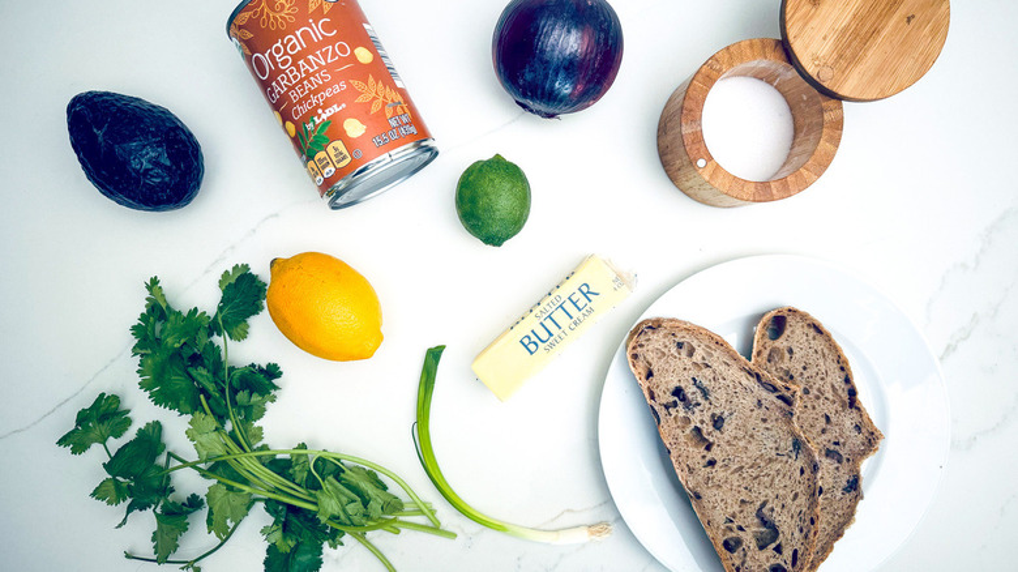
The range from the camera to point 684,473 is four hundred thirty-six millimetres.
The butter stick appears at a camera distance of four hundred thirty-three millimetres.
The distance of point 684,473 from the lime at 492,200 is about two hundred thirty-one millimetres.
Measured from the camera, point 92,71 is four hundred seventy-two millimetres away.
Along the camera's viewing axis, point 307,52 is three hundred seventy-six millimetres out.
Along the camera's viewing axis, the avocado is four hundred millimetres out.
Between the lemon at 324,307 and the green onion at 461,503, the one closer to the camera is the lemon.
